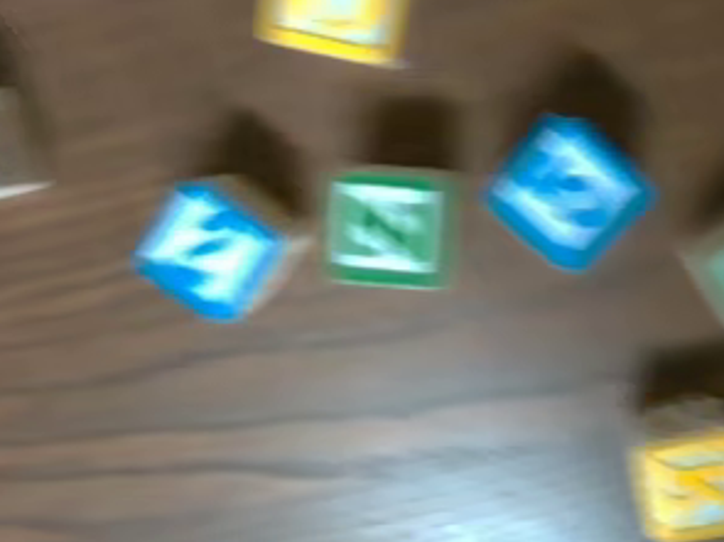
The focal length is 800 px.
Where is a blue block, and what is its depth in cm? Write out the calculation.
Position in the image: (568, 194)
Opposite edges: (521, 147), (615, 241)
Size in pixels = √((615 - 521)² + (241 - 147)²) = 133 px
True size ≈ 3.4 cm
Distance from the camera = focal length · true size / size in pixels = 800 · 3.4 / 133 = 20.5 cm
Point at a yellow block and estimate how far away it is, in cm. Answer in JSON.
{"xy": [698, 472], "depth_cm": 22.3}
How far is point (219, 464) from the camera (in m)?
0.266
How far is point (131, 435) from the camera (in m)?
0.265
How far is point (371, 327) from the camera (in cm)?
25.0
